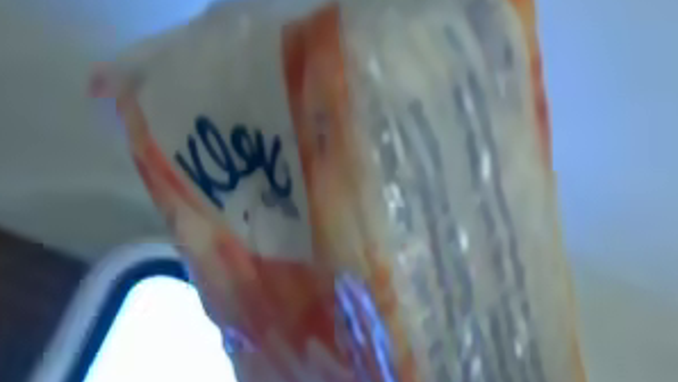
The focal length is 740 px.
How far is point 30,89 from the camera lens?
27.6 cm

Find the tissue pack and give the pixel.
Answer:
(360, 217)

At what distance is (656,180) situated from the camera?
0.742ft

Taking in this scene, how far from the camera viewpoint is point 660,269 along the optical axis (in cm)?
25.2

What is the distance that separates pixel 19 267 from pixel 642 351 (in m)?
0.259

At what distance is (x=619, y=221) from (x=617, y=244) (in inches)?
0.46

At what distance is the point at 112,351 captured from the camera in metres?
0.235

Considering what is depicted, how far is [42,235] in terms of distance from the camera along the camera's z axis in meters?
0.334

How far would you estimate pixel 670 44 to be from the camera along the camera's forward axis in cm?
19.3

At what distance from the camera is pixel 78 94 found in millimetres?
271

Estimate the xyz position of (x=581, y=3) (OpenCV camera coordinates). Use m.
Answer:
(0.066, -0.051, 0.194)

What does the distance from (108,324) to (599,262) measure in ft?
0.542

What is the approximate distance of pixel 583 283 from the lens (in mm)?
268

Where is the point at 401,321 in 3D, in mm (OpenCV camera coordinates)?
(6, 12, 66)
